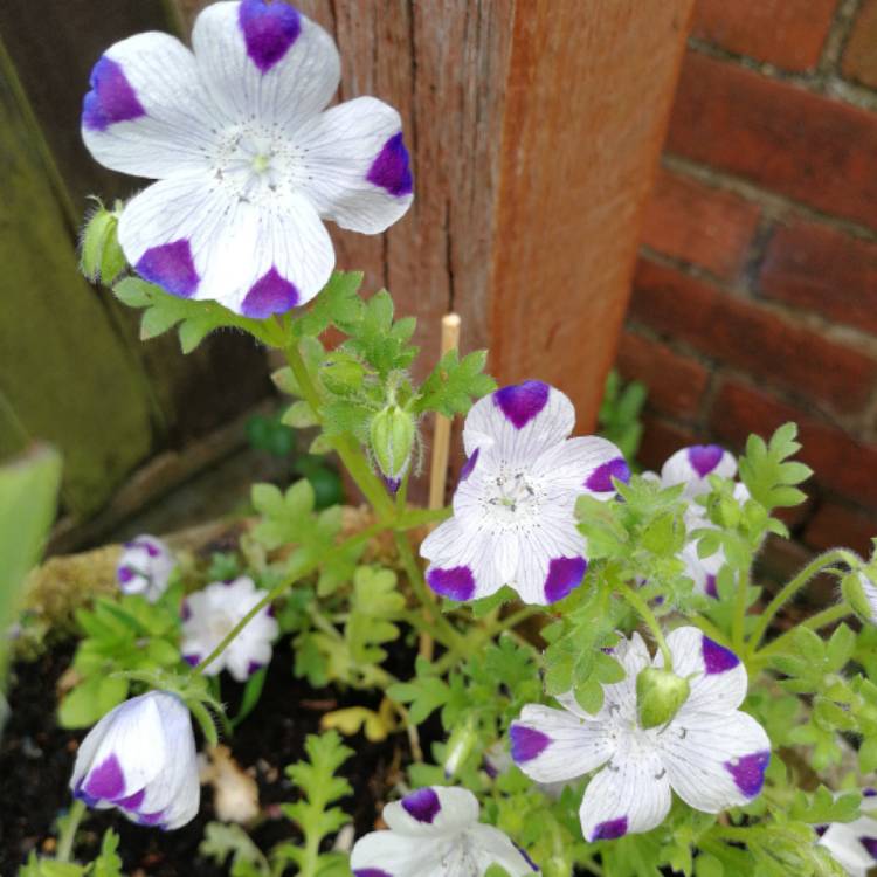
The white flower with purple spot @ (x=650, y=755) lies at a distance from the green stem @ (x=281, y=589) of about 69 mm.
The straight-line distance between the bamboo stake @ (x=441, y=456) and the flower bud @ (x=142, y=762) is 88 mm.
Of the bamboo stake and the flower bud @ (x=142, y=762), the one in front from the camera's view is the flower bud.
